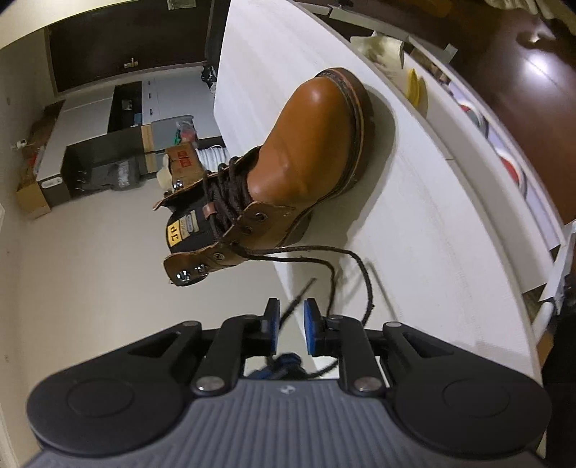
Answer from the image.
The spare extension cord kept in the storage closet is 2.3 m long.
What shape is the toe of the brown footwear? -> Rounded and domed
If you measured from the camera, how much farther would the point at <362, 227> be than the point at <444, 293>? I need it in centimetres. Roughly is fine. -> 6 cm farther.
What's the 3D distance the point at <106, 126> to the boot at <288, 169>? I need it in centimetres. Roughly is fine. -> Roughly 247 cm.
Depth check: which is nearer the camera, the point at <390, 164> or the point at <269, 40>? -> Pretty sure it's the point at <390, 164>.
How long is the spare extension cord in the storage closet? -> 2.3 m
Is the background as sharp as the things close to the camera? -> No, parts of the background, such as the area at the upper right, look softer and blurrier than the footwear.
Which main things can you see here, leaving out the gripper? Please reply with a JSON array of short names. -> ["brown lace-up boot", "dark shoelaces", "white table", "cardboard boxes"]
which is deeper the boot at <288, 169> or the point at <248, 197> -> The point at <248, 197> is the farther one.
